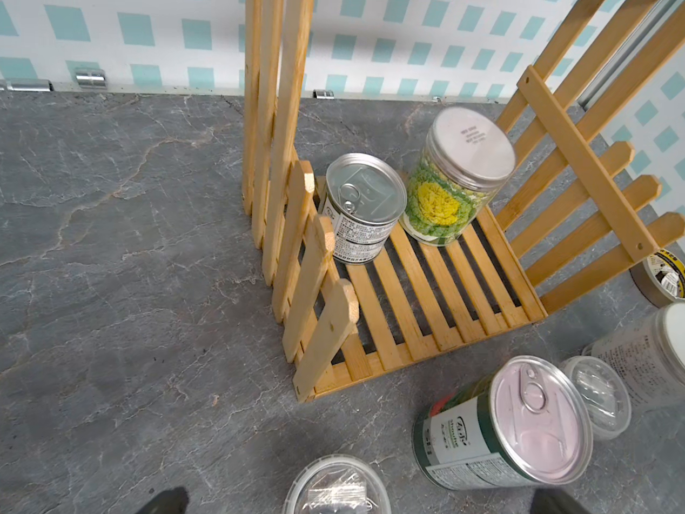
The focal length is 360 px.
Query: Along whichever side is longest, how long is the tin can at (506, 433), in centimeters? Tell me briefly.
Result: Maybe 12.7 cm.
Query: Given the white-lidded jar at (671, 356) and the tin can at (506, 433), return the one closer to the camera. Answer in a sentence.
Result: The tin can is closer to the camera.
